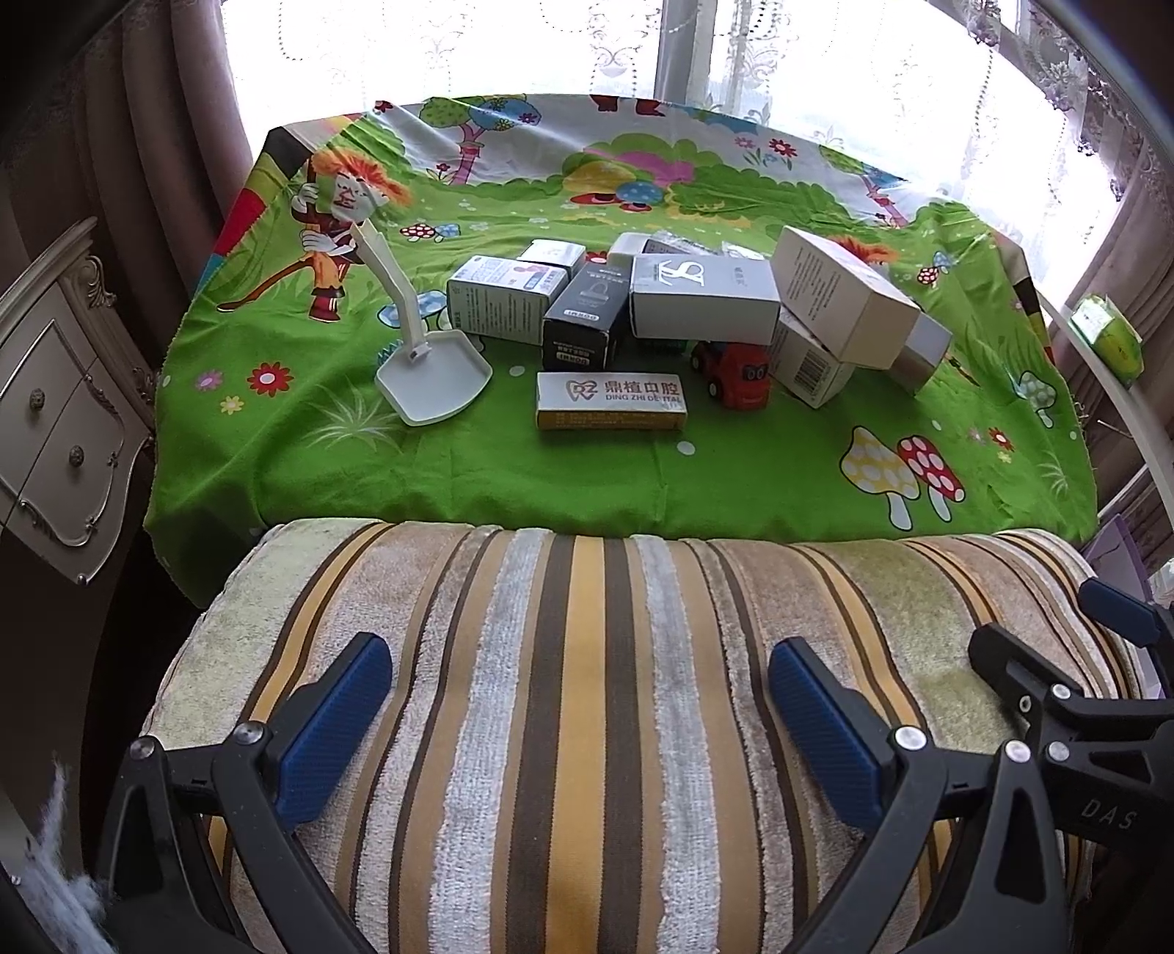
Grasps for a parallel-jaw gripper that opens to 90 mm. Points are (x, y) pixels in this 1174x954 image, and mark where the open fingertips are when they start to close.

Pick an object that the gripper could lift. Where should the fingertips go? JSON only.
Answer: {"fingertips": [[525, 404], [689, 414]]}

